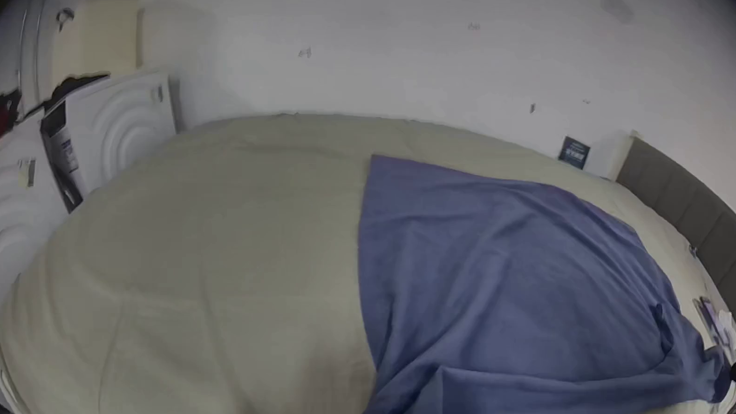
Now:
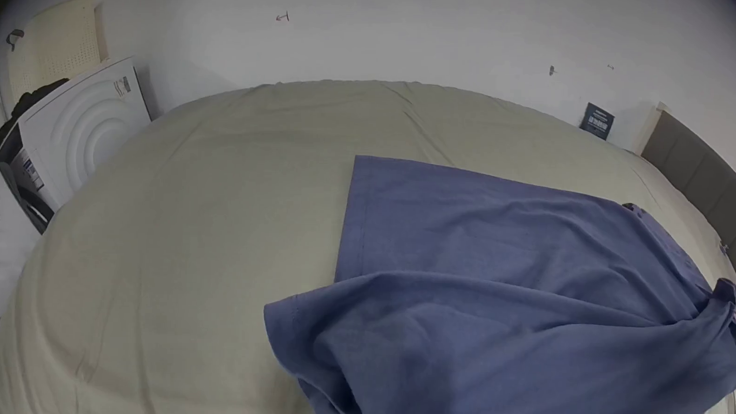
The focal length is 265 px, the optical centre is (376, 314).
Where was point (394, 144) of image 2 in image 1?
[404, 165]
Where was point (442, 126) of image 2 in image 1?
[442, 154]
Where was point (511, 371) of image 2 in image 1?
[517, 311]
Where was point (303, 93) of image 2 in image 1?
[317, 123]
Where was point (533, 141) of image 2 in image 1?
[518, 167]
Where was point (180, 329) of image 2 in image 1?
[233, 278]
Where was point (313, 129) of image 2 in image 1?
[334, 150]
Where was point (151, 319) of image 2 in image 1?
[200, 273]
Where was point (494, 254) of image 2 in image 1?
[492, 239]
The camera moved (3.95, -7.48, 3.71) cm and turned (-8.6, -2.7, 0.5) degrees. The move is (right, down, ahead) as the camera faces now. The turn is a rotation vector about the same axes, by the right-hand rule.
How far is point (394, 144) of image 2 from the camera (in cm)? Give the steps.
In image 1: (404, 165)
Lens distortion: too large to triangulate
Depth by eye ≈ 33.1 cm
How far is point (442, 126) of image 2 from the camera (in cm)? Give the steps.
In image 1: (442, 154)
Lens distortion: too large to triangulate
Depth by eye ≈ 38.8 cm
